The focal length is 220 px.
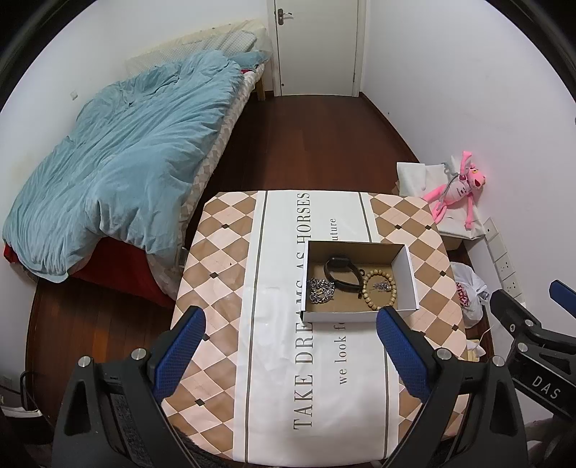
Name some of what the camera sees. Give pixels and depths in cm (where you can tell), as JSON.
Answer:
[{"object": "black wristband", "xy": [342, 274], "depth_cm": 39.5}, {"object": "shut door", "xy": [317, 47]}, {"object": "blue duvet", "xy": [119, 155], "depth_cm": 39.3}, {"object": "wooden bead bracelet", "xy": [379, 290]}, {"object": "silver chain", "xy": [320, 290]}, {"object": "chequered cloth", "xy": [223, 274], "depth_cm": 40.6}]

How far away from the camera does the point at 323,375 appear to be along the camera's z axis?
30.1 cm

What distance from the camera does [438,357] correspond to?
0.06 m

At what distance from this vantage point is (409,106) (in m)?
1.12

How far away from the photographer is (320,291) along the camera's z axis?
378mm

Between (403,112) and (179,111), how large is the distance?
1.43m

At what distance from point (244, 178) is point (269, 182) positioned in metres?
0.16

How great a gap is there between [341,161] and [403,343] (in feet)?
4.50

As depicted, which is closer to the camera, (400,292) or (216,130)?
(400,292)

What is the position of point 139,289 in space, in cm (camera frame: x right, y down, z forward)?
(-46.3, 13.8, 55.5)

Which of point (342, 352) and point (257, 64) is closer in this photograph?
point (342, 352)

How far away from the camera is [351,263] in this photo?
38.0 centimetres

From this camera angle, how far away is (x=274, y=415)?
0.27m

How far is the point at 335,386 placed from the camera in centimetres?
29.0

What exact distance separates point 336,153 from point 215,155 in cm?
92.2

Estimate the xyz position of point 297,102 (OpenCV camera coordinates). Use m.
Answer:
(0.082, -1.421, 1.886)

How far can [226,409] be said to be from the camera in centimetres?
27.0

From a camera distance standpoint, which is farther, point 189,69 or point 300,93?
point 300,93
